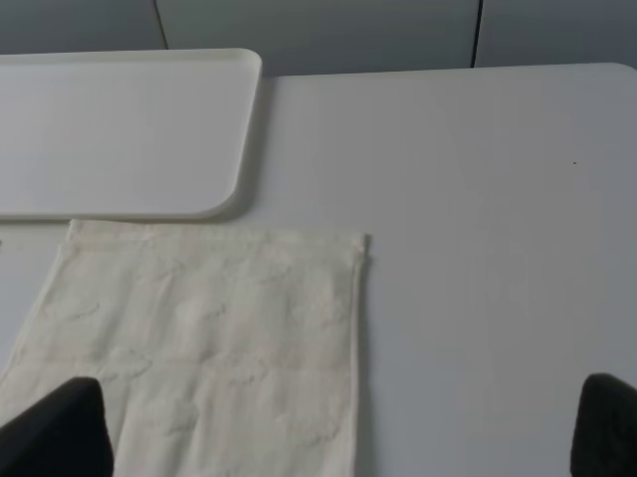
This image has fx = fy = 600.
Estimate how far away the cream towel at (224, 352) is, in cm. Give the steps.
Actual size ≈ 24.3 cm
Opposite edges: (14, 344), (358, 358)
Size in pixels = √((358 - 14)² + (358 - 344)²) = 344 px
Distance from the camera = focal length · actual size / size in pixels = 600 · 24.3 / 344 = 42.4 cm
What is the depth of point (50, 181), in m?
0.547
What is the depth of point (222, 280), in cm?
46.2
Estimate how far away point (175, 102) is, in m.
0.616
